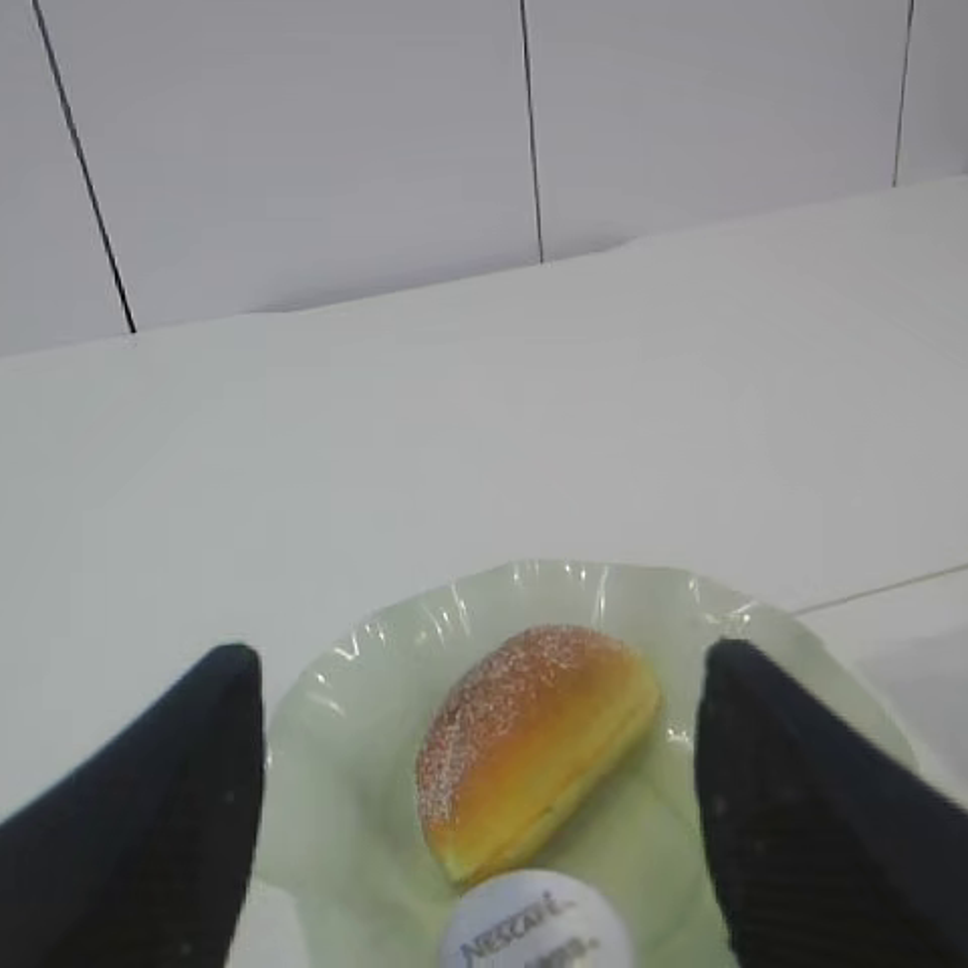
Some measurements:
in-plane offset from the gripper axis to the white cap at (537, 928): Right 0.009 meters; down 0.051 meters.
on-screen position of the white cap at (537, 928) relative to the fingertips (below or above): Below.
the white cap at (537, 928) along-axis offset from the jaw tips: 0.016 meters.
